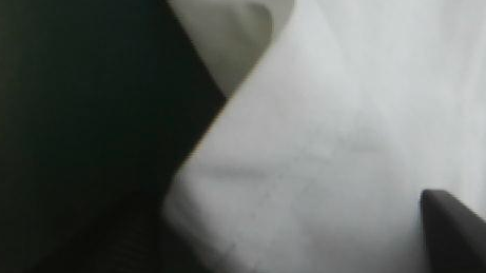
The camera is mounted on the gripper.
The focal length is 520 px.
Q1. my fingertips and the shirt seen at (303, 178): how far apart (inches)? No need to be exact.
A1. 1

